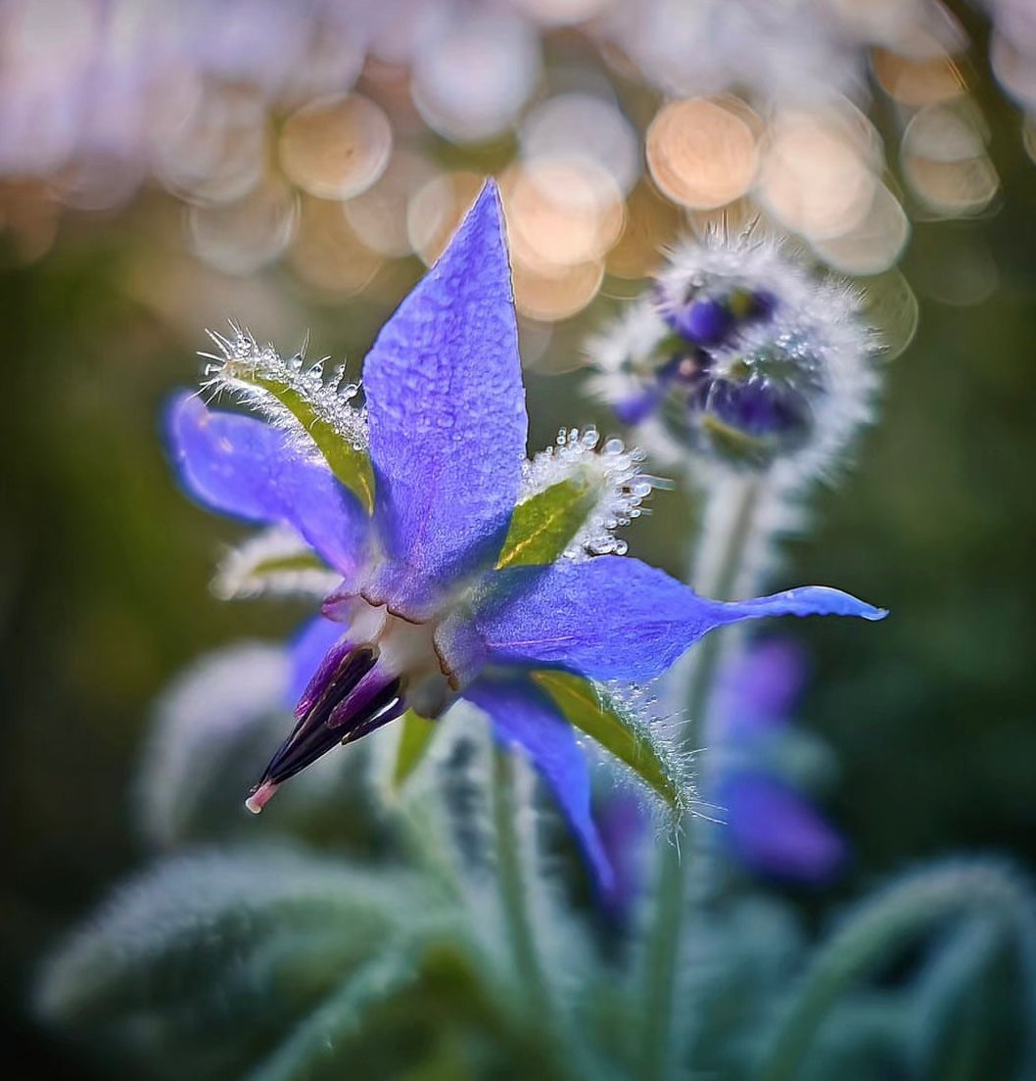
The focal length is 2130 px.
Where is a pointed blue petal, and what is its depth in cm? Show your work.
Position in the image: (447, 416)
Edges: (422, 614), (490, 183)
Size in pixels = √((490 - 422)² + (614 - 183)²) = 436 px
Physical size ≈ 1.3 cm
Depth = focal length × physical size / size in pixels = 2130 × 1.3 / 436 = 6.4 cm
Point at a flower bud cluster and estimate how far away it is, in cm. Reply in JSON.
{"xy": [739, 361], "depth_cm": 6.7}
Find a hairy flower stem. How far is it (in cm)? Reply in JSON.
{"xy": [515, 884], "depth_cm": 7.8}
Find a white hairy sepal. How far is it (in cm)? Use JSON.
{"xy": [290, 378], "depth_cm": 6.5}
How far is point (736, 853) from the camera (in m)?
0.10
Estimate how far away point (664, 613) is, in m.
0.06
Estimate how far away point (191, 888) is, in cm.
8.3
